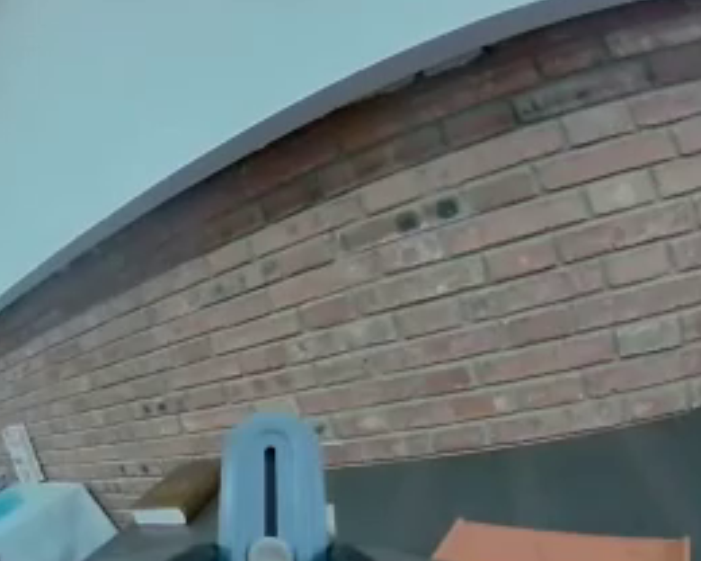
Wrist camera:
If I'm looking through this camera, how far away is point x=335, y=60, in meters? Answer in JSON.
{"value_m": 0.593}
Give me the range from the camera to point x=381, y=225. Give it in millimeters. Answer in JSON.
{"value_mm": 731}
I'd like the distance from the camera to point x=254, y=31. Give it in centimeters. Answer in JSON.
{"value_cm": 62.2}
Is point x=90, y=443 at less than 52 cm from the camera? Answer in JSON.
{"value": false}
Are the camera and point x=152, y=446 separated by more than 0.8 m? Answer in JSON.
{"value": true}
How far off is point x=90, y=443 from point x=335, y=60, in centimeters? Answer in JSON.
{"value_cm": 125.0}
